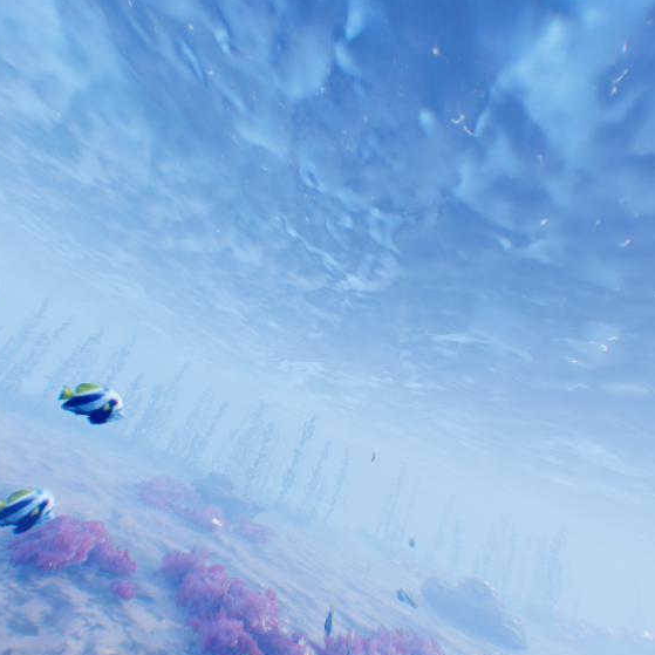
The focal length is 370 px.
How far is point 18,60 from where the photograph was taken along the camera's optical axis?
46.7 ft

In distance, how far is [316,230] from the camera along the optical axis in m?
16.3

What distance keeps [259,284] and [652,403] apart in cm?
2160

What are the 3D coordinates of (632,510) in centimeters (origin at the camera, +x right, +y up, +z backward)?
(3036, -1826, -3680)

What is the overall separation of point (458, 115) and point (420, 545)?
8426 centimetres

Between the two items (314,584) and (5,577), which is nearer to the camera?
(5,577)

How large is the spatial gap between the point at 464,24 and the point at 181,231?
17.3 metres

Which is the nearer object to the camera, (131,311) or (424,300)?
(424,300)

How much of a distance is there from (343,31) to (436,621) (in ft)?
70.3

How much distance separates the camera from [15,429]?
18.2 meters

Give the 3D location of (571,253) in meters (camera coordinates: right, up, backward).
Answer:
(7.77, 2.33, -12.15)

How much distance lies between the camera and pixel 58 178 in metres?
21.5

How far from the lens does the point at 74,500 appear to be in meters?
11.4

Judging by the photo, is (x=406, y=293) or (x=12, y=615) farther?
(x=406, y=293)

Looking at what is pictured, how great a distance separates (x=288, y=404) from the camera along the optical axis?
61663 millimetres

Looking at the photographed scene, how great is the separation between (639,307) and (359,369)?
2005 centimetres

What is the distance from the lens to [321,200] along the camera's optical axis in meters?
14.5

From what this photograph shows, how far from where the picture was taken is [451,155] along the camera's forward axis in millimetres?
10773

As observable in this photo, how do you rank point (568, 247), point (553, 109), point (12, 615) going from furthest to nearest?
point (568, 247) → point (553, 109) → point (12, 615)

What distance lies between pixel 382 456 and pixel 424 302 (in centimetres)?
6224

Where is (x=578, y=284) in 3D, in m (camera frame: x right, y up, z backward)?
(8.70, 1.48, -13.17)

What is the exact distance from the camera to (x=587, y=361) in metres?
17.1

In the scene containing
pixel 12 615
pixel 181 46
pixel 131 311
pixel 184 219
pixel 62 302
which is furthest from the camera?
pixel 62 302
